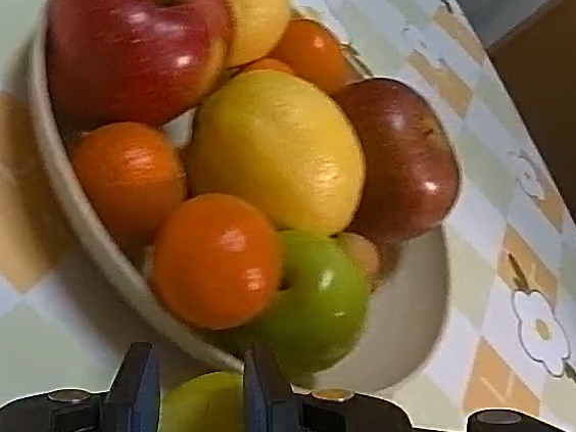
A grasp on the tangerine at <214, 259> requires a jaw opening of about 3.5 centimeters.
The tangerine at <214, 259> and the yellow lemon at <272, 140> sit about 5.6 centimeters from each other.
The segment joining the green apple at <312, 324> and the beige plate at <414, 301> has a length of 9.9 centimeters.
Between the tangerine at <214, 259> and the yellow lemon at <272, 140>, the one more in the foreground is the tangerine.
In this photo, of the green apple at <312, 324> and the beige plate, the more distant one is the beige plate.
